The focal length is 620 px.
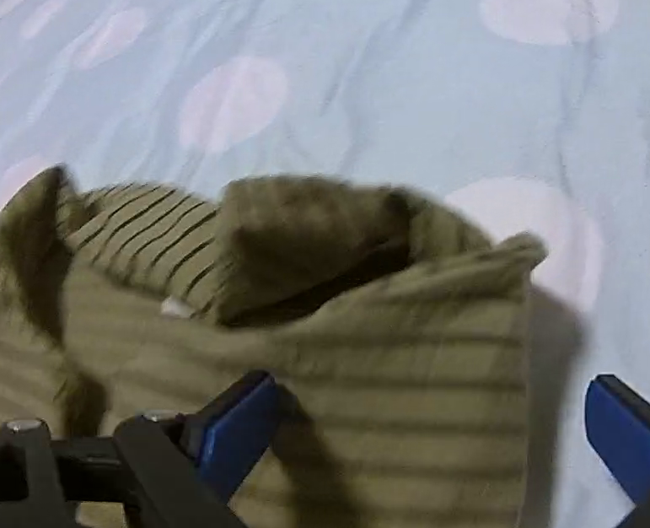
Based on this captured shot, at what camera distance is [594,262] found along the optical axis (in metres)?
0.197

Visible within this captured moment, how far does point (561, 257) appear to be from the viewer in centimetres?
20.3

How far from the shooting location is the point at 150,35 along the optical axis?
1.353 ft

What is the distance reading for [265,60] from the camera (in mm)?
335

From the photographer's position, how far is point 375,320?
0.159 meters

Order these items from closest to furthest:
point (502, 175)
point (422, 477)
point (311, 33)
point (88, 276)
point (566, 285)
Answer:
1. point (422, 477)
2. point (566, 285)
3. point (502, 175)
4. point (88, 276)
5. point (311, 33)

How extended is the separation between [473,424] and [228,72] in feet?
0.852

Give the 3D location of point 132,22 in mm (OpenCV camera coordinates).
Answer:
(-151, -178, 440)

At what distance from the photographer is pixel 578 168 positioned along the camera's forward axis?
0.218 metres

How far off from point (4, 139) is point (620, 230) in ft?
1.400

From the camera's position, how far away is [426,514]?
0.152m

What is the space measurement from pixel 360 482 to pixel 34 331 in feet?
0.495

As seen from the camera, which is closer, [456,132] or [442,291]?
[442,291]

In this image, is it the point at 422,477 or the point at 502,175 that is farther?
the point at 502,175

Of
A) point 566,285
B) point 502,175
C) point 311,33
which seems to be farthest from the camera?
point 311,33

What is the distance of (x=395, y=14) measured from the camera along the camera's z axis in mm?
312

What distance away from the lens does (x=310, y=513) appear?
161 millimetres

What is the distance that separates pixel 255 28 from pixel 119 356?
220 millimetres

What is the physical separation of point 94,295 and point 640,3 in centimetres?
27.9

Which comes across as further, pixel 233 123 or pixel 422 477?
pixel 233 123

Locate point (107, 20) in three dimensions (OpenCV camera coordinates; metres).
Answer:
(-0.183, -0.192, 0.466)

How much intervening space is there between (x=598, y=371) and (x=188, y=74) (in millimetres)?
286

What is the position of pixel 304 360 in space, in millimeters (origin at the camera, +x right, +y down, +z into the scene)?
(-6, 25, 167)
